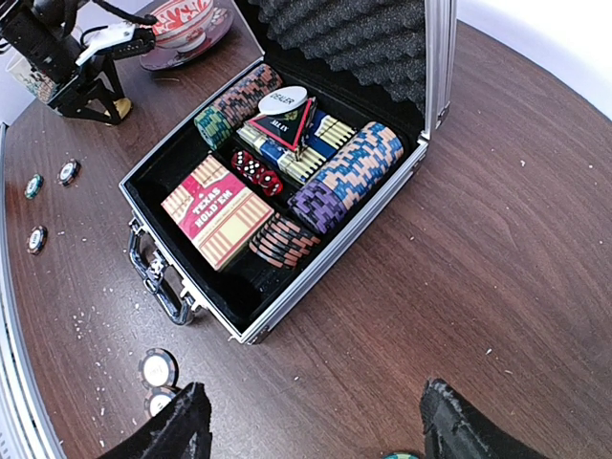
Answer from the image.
What's the as-the-crow-flies distance from the spot at (139, 291) to the spot at (362, 129) (cm)?
=> About 24.4 centimetres.
What's the as-the-crow-flies distance from the spot at (203, 273) to the spot at (535, 15) (cm)?
=> About 44.7 centimetres.
What's the as-the-crow-flies distance from the spot at (77, 391) to the spot at (300, 122) (cm)?
=> About 34.0 centimetres.
Between the spot at (409, 413) and the spot at (77, 391), which is nearer the lens?
=> The spot at (409, 413).
how about the spot at (300, 122), is it farther than 20 centimetres from the camera
True or false?
=> True.
Could you estimate how far the spot at (362, 129) is from the camera (cm)?
=> About 24.6 centimetres.
Quick one: depth of the spot at (139, 291) (cm)?
=> About 27.0 centimetres.
farther from camera: the spot at (535, 15) than the spot at (203, 273)? True or false?
=> True.
